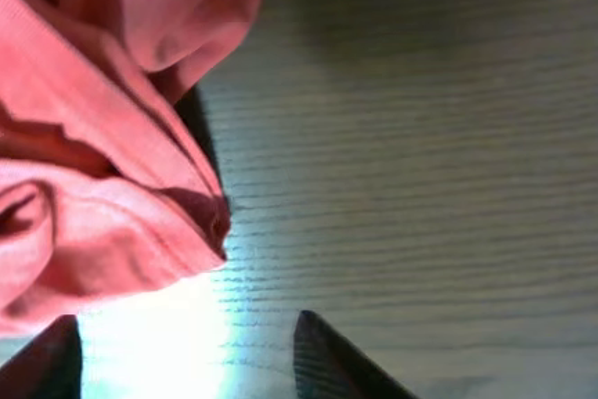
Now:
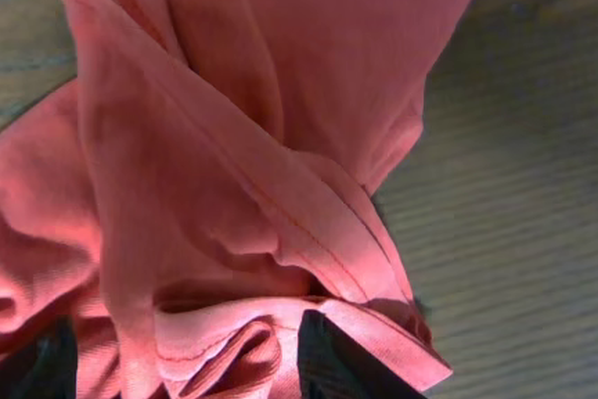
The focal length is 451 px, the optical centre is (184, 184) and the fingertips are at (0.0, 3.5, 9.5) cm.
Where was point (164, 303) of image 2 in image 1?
out of view
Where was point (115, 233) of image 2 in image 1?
out of view
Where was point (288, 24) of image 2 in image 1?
out of view
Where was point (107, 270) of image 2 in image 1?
out of view
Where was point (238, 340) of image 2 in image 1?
[6, 195]
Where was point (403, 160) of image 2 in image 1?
[228, 58]
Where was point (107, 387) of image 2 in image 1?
out of view
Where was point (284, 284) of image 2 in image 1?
[72, 156]
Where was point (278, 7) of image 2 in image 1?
out of view
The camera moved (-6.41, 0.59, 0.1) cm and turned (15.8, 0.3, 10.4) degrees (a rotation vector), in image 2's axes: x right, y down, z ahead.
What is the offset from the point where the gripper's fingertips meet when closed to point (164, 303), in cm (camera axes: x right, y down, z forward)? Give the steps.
Same point in image 1: out of view, so can't triangulate
Estimated depth: about 11.6 cm
Right of the camera = (x - centre x) * depth / focal length = (164 - 184) * 11.6 / 451 = -0.5 cm
Down from the camera = (y - centre y) * depth / focal length = (303 - 184) * 11.6 / 451 = 3.1 cm
Offset = (right, down, depth) - fingertips = (-0.5, 3.1, 11.6) - (0.0, 3.5, 9.5) = (-0.5, -0.4, 2.1) cm
If I closed now, would that point be between the fingertips? no
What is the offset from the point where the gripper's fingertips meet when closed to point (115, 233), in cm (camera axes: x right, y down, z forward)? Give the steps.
Same point in image 1: out of view, so can't triangulate
Estimated depth: about 11.8 cm
Right of the camera = (x - centre x) * depth / focal length = (115 - 184) * 11.8 / 451 = -1.8 cm
Down from the camera = (y - centre y) * depth / focal length = (233 - 184) * 11.8 / 451 = 1.3 cm
Offset = (right, down, depth) - fingertips = (-1.8, 1.3, 11.8) - (0.0, 3.5, 9.5) = (-1.8, -2.2, 2.3) cm
If I closed now, would that point be between the fingertips? no
